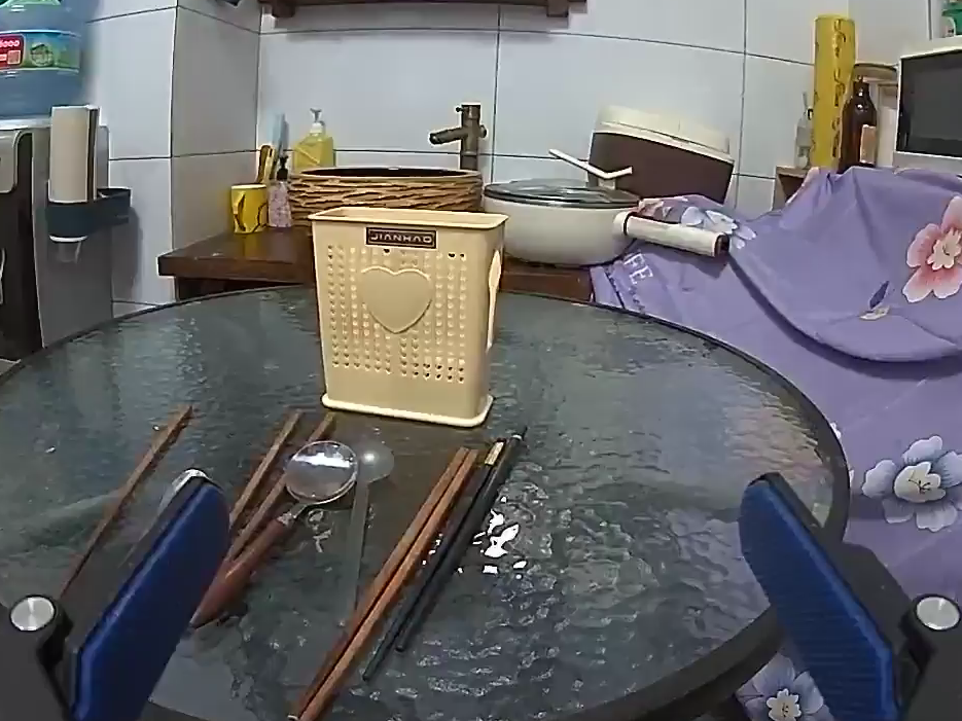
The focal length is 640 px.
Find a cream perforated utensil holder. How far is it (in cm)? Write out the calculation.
Location: (403, 283)
Opposite edges: (318, 308), (493, 321)
Span in pixels = √((493 − 318)² + (321 − 308)²) = 175 px
Physical span ≈ 13.9 cm
Depth = focal length × physical span ÷ span in pixels = 640 × 13.9 ÷ 175 = 50.8 cm
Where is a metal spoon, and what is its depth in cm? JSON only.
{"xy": [375, 455], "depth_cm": 41.0}
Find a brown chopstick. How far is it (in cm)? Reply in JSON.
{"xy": [317, 705], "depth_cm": 21.2}
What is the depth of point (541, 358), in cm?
65.8
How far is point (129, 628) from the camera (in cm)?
7.0
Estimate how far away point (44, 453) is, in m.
0.385
